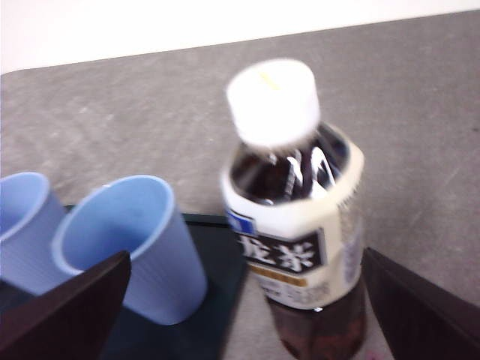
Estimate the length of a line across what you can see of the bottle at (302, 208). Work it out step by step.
Actual size ≈ 5.4 cm
Opposite edges: (225, 210), (358, 208)
Size in pixels = √((358 - 225)² + (210 - 208)²) = 133 px
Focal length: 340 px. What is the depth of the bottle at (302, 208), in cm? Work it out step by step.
Distance from the camera = focal length × actual size / size in pixels = 340 × 5.4 / 133 = 13.8 cm
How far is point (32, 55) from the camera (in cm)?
77.6
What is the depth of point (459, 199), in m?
0.298
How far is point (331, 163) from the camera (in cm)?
12.9
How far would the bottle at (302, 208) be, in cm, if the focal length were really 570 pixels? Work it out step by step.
Distance from the camera = focal length × actual size / size in pixels = 570 × 5.4 / 133 = 23.1 cm
